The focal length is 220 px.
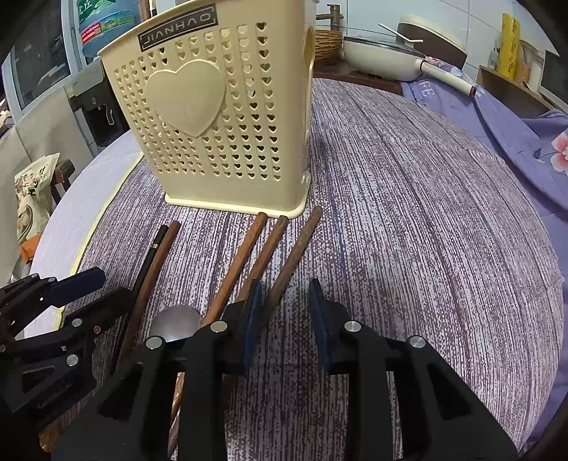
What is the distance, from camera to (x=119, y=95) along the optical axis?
0.323 feet

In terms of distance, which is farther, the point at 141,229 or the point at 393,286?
the point at 141,229

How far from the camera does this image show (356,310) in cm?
12.0

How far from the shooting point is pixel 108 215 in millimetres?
186

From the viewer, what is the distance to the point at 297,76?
8.8 centimetres

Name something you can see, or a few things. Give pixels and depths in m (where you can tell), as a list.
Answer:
- metal spoon [176, 321]: 0.118 m
- pan [387, 53]
- black chopstick [147, 262]: 0.142 m
- floral purple cloth [515, 135]

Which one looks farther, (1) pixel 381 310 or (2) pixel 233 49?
(1) pixel 381 310

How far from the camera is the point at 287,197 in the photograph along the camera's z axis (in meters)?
0.15

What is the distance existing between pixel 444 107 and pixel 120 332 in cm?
77.8

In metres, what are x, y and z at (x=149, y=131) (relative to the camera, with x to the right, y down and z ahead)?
(-0.097, -0.070, 0.124)

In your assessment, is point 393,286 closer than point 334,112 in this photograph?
Yes

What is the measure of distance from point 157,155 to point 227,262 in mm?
101

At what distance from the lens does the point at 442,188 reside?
0.18 m

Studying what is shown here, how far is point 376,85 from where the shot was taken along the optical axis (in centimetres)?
49.7

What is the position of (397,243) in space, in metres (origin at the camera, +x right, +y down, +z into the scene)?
(0.084, 0.011, 0.147)

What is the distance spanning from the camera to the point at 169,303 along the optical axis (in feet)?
0.42

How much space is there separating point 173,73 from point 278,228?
4.93 inches

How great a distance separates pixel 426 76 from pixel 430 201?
58.0 centimetres
